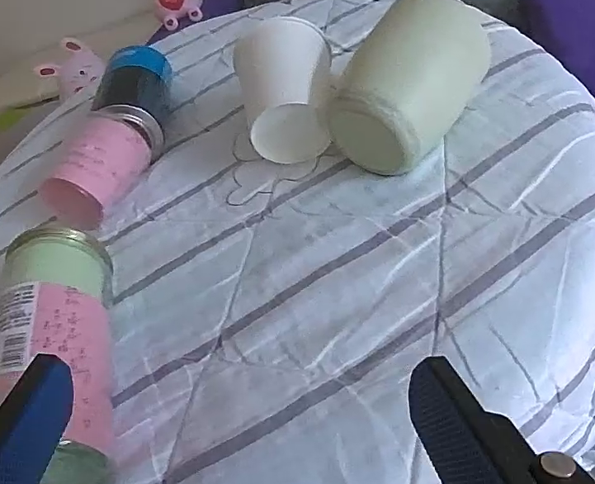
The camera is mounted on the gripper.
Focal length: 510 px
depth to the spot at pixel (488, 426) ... 0.087 metres
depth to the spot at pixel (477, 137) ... 0.298 metres
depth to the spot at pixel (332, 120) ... 0.288 metres
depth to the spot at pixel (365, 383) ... 0.213 metres
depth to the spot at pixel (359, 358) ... 0.223 metres
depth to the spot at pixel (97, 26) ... 1.553 metres
